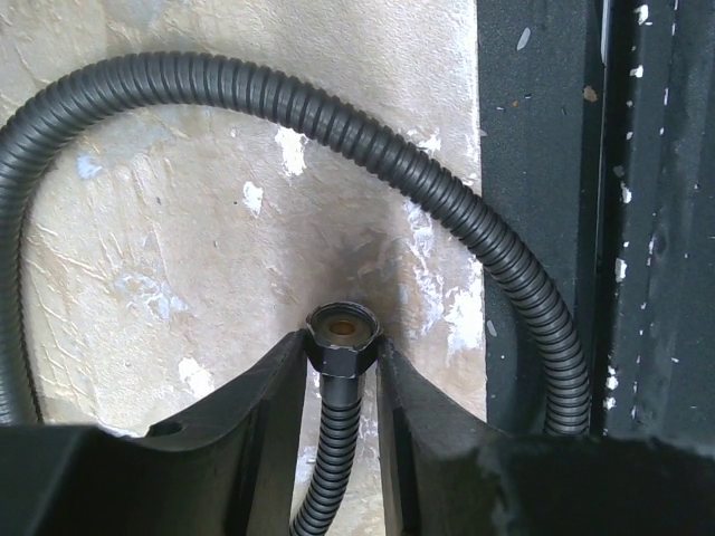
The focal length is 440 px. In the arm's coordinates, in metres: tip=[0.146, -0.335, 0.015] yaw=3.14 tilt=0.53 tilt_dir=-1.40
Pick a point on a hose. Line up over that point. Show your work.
Hose: pixel (335, 112)
Going straight down, the gripper lands at: (340, 343)
Error right in the picture ≈ 0.001 m
Error up in the picture ≈ 0.073 m
Picture right, in the arm's axes = (cos(yaw), sin(yaw)) = (cos(3.14), sin(3.14)) = (-1.000, 0.002)
Picture up, in the arm's axes = (-sin(yaw), cos(yaw)) = (-0.002, -1.000)
Move = error right · picture right + error up · picture up = 0.001 · (-1.000, 0.002) + 0.073 · (-0.002, -1.000) = (-0.001, -0.073) m
New position = tip + move = (0.146, -0.335) + (-0.001, -0.073) = (0.145, -0.408) m
Distance to move = √((-0.001)² + (-0.073)²) = 0.073 m
Lined up already (within 0.02 m)? 0.073 ≥ 0.02, so no
